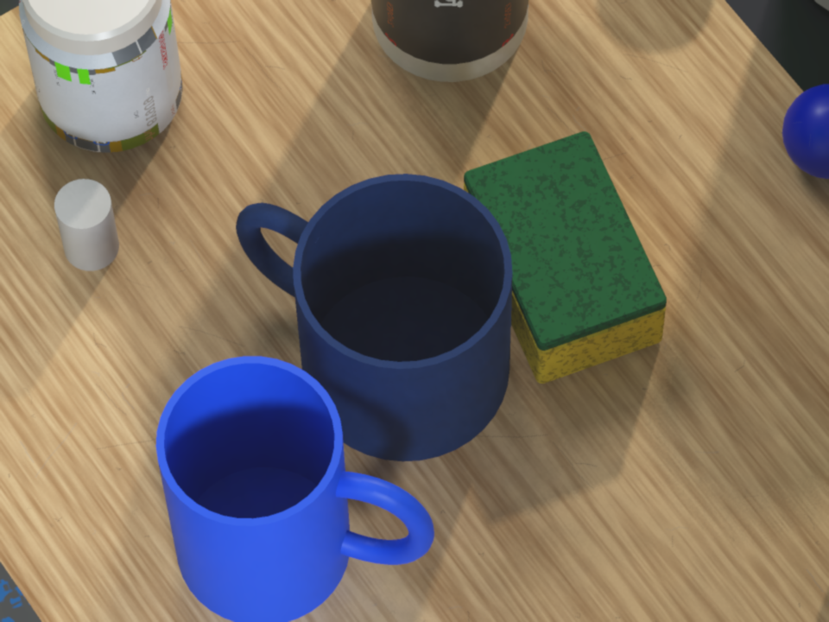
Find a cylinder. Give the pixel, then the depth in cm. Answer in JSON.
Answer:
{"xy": [86, 225], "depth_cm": 140.6}

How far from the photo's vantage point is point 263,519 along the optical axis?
1.277 metres

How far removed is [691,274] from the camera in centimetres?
143.4

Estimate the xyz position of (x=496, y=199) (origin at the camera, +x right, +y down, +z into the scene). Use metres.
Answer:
(0.034, -0.046, 1.408)

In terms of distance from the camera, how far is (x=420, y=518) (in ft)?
4.286

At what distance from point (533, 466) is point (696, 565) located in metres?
0.078

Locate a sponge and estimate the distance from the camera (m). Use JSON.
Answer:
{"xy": [570, 257], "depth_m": 1.396}

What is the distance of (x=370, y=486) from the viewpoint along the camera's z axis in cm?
129.6

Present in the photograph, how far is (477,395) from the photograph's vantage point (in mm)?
1368

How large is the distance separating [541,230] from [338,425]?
0.154 meters

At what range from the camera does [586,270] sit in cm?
139.3

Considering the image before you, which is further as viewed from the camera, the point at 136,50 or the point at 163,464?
the point at 136,50

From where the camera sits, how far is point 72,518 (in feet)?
4.555

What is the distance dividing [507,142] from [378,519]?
182mm

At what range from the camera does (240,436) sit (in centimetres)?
136.4

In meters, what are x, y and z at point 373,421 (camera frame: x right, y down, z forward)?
(-0.016, 0.044, 1.367)

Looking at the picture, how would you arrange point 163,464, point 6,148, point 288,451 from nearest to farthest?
1. point 163,464
2. point 288,451
3. point 6,148

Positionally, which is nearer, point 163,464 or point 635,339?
point 163,464

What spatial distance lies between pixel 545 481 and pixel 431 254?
0.344 feet
